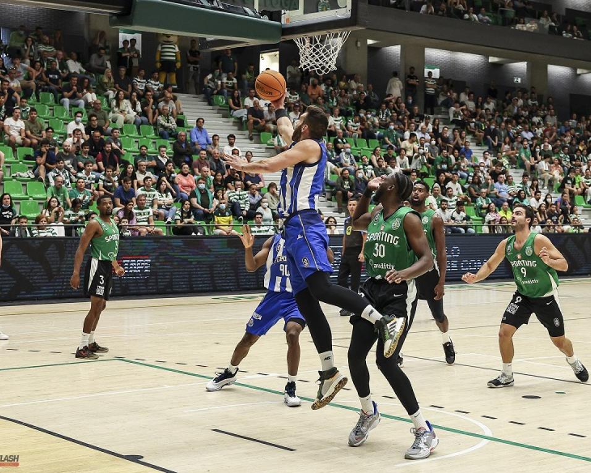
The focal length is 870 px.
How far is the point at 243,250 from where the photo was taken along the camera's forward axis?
1816 centimetres

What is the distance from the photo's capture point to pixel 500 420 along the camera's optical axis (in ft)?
23.7

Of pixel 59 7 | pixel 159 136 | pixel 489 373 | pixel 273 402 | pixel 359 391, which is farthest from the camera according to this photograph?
pixel 159 136

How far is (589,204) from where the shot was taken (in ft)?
94.1

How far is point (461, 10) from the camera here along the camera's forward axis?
3025 centimetres

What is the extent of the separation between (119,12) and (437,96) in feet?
71.1

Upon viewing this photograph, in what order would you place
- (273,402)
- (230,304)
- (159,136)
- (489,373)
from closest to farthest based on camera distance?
(273,402), (489,373), (230,304), (159,136)

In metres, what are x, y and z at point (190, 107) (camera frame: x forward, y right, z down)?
(24.12, -2.91, -3.57)

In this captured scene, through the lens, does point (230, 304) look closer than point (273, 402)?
No

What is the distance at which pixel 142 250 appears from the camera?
55.1 feet

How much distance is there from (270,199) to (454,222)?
16.3ft

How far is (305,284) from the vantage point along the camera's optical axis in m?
6.73

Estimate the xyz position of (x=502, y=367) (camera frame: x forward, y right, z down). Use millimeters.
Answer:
(9750, 2317, 1469)

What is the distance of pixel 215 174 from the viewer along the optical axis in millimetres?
20125

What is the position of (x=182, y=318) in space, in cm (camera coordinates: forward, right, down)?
(1431, -187, 134)

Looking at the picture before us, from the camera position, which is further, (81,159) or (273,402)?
(81,159)

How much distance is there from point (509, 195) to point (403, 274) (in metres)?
20.8

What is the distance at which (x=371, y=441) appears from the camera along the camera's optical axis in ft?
21.2

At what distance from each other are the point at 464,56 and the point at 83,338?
29330 millimetres

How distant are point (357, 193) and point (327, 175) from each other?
1.12m

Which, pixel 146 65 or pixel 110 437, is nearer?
pixel 110 437

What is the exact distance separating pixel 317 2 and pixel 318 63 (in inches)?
110

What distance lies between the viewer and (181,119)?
72.7 feet
